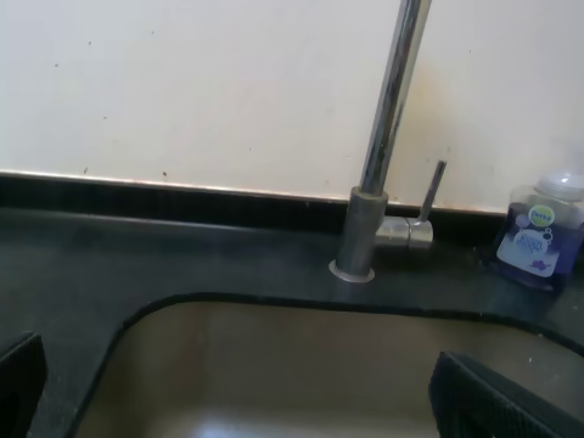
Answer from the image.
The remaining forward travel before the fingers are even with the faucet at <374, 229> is 26.7 cm.
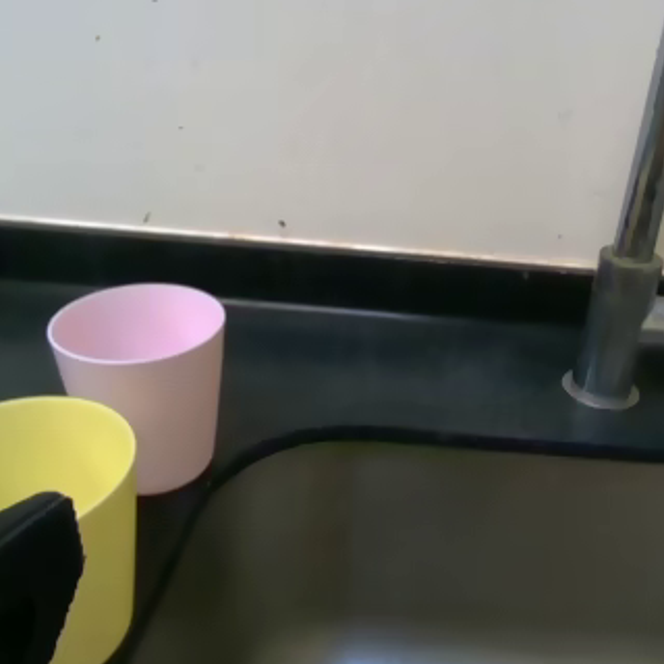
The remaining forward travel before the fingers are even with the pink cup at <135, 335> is 21.2 cm.
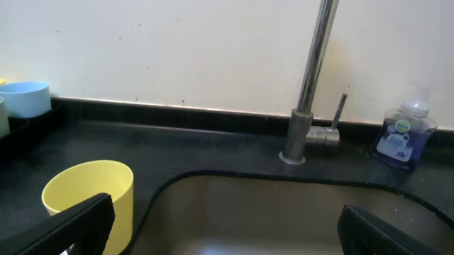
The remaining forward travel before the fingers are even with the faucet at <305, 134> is 26.7 cm.
